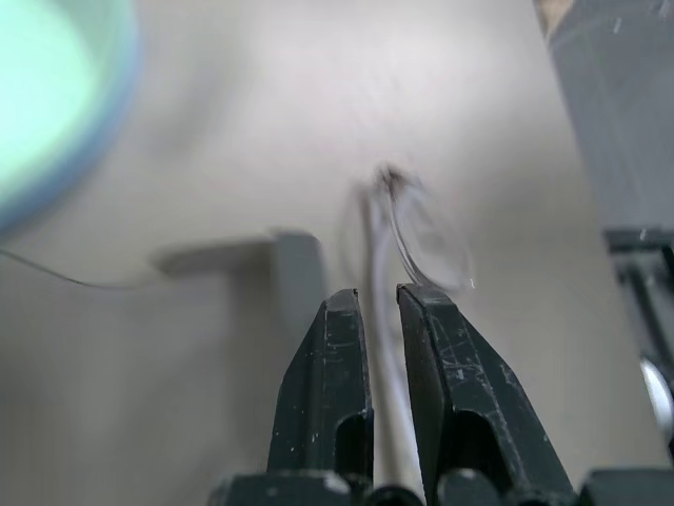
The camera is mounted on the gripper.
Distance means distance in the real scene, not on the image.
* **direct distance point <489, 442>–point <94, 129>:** 0.168 m
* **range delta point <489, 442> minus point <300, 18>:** -0.142 m
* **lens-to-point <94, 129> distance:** 0.156 m
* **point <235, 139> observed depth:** 0.172 m
